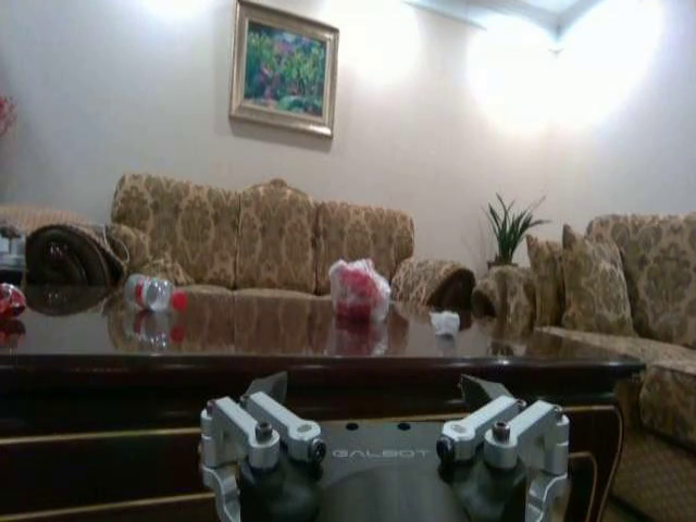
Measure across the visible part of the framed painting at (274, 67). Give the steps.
Actual size ≈ 77.8 cm
Edge pixels: (233, 65), (335, 72)
Size in pixels = √((335 - 233)² + (72 - 65)²) = 102 px
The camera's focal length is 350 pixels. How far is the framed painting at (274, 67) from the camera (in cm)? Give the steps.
Depth = focal length × actual size / size in pixels = 350 × 77.8 / 102 = 267.0 cm
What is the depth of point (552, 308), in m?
1.82
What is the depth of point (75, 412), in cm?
57.8
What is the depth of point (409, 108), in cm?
306.7
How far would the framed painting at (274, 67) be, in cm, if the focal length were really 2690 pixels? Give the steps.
Depth = focal length × actual size / size in pixels = 2690 × 77.8 / 102 = 2051.8 cm
